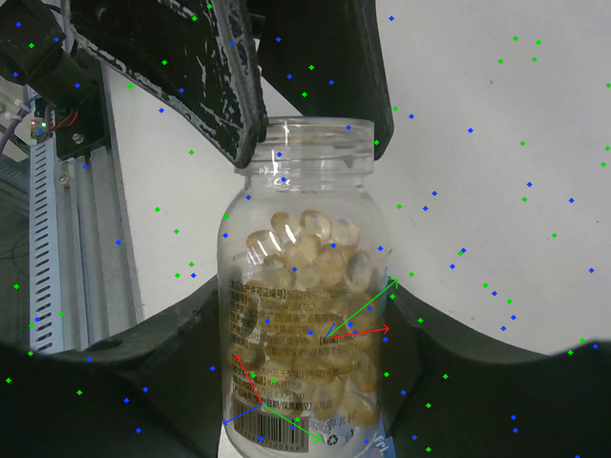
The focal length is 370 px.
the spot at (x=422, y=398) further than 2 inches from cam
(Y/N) Y
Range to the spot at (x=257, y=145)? 3.8 inches
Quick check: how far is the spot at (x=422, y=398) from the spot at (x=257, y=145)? 2.8 inches
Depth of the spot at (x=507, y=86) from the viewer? 14.7 inches
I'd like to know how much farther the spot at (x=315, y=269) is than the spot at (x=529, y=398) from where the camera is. 1.7 inches
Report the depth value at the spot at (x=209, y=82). 3.6 inches
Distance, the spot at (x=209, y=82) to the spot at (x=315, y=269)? 2.1 inches
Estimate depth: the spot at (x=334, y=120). 3.8 inches
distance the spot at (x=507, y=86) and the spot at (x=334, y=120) 14.2 inches
